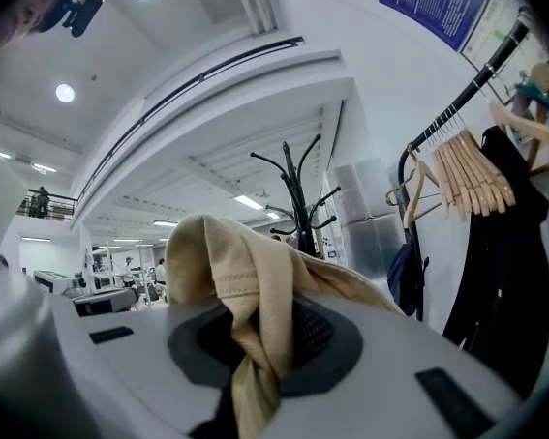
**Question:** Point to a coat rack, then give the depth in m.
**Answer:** (298, 206), 0.56 meters

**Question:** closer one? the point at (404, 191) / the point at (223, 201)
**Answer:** The point at (404, 191).

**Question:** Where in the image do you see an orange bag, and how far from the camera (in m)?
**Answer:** Can't see any orange bag.

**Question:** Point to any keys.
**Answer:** Keys not visible.

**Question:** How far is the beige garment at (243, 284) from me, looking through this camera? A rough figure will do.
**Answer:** 0.08 meters.

